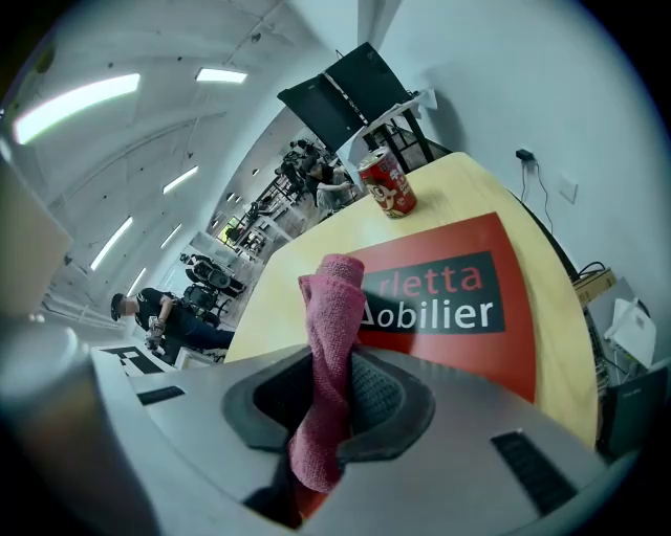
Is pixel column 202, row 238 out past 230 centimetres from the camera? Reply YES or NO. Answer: YES
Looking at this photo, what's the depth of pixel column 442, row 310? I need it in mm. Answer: About 84 millimetres.
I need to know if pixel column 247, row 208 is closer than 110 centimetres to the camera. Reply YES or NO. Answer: NO
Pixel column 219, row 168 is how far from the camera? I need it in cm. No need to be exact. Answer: Depth: 376 centimetres.
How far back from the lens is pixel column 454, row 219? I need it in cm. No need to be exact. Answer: Roughly 15 centimetres from the viewpoint.
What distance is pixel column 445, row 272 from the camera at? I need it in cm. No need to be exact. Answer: Depth: 10 centimetres.
